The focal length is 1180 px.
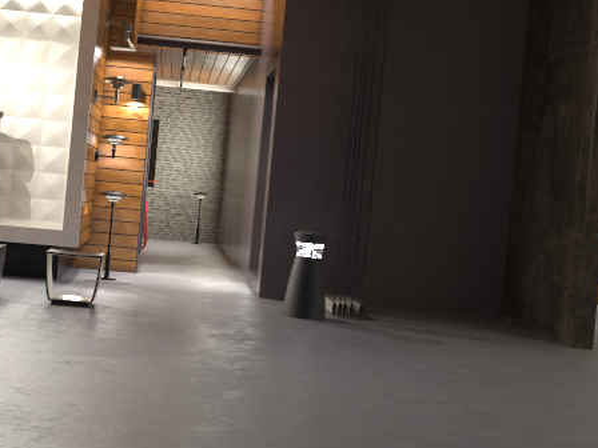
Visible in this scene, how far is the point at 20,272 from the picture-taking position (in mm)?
10678

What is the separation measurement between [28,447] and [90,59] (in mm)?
6732

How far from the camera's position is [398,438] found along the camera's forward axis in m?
5.04

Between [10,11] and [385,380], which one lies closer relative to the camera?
[385,380]

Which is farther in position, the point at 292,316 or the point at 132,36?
the point at 132,36

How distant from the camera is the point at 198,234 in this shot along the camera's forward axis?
19428 millimetres

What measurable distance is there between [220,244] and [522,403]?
1295 centimetres

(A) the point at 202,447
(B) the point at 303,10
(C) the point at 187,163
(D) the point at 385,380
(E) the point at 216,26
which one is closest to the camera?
(A) the point at 202,447

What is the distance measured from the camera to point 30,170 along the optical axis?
12.1 meters

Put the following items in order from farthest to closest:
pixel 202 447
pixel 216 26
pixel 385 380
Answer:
pixel 216 26 > pixel 385 380 > pixel 202 447

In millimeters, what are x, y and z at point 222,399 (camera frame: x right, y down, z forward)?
(-360, 820, 5537)

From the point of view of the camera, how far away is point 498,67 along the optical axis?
36.2 feet

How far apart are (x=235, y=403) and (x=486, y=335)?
4385 mm

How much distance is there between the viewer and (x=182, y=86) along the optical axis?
60.3 ft

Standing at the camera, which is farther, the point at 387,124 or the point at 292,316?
the point at 387,124

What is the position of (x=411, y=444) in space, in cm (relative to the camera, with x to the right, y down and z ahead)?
(46, 91, 493)

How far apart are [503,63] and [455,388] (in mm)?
5191

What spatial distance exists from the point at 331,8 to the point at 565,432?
20.1 ft

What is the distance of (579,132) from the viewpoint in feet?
30.8

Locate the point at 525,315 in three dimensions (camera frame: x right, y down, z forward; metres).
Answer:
(1.96, 0.79, 10.39)

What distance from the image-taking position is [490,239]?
11.1 metres

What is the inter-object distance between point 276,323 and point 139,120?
413cm

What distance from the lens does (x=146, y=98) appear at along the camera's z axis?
40.2ft
